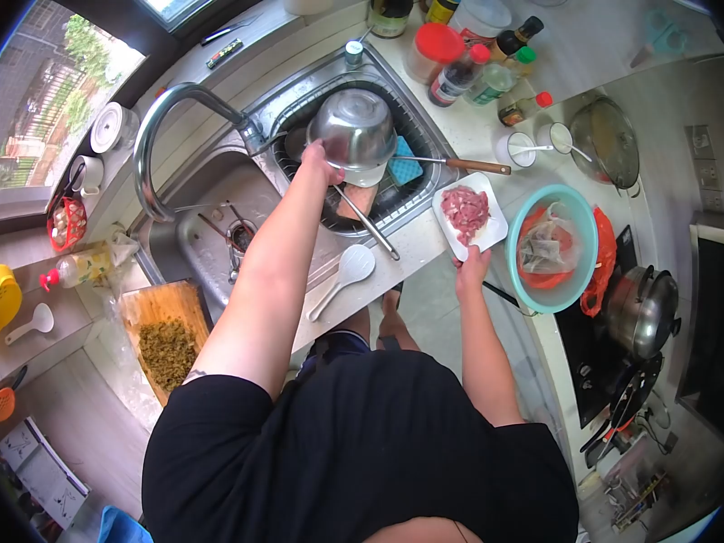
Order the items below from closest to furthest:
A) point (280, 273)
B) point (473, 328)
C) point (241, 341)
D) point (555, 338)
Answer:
point (241, 341) < point (280, 273) < point (473, 328) < point (555, 338)

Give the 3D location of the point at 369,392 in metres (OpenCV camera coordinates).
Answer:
(0.007, 0.127, 0.273)

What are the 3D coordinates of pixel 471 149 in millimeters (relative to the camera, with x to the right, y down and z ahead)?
(248, -277, 552)

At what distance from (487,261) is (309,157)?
0.40 meters

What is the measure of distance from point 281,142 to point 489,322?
59.0 cm

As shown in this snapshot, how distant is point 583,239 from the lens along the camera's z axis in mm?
516

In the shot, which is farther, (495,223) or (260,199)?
(260,199)

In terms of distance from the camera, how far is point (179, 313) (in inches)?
22.24

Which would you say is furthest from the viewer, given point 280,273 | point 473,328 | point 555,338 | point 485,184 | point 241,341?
point 555,338

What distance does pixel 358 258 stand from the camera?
586mm

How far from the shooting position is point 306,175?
1.398 ft

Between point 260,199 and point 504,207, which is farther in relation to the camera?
point 260,199

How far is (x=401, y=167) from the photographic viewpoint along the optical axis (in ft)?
2.03

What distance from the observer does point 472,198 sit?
0.53 metres

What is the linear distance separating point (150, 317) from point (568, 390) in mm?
1336

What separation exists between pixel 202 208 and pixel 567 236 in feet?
3.31

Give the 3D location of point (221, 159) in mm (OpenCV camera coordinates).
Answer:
(-407, -320, 679)

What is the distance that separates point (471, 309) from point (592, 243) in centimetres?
39.3

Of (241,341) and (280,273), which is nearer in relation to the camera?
(241,341)

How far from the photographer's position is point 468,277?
1.677 feet

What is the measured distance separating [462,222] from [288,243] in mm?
371

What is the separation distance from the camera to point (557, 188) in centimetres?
48.8

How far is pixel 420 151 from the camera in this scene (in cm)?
60.4
